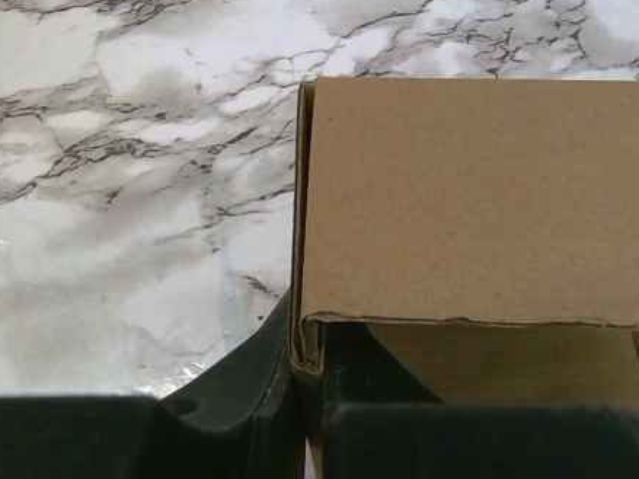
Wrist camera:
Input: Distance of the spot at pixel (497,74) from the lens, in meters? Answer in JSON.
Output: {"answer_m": 0.229}
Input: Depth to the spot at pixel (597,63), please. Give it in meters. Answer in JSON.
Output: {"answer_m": 0.231}
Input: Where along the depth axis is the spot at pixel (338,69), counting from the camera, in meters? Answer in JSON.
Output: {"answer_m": 0.230}
